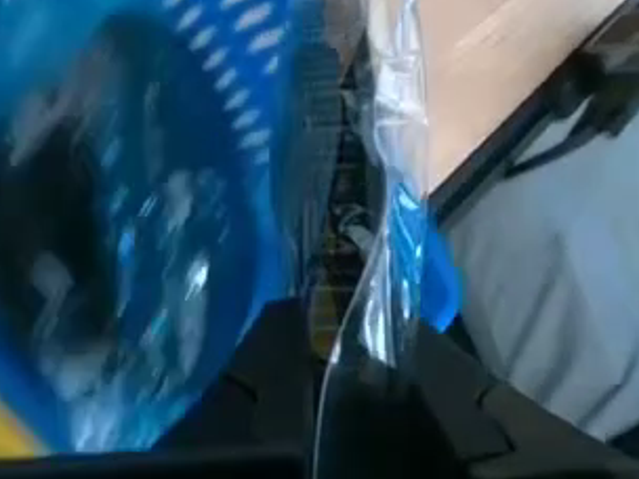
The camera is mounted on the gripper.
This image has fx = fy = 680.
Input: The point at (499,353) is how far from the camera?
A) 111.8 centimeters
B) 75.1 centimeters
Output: B) 75.1 centimeters
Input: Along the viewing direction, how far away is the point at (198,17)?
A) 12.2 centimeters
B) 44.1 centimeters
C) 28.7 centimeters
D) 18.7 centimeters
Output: D) 18.7 centimeters
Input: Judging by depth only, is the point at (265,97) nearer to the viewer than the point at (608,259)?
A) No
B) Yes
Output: B) Yes
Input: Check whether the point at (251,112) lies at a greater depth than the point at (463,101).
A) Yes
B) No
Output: B) No
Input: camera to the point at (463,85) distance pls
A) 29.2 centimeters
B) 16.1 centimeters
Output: A) 29.2 centimeters
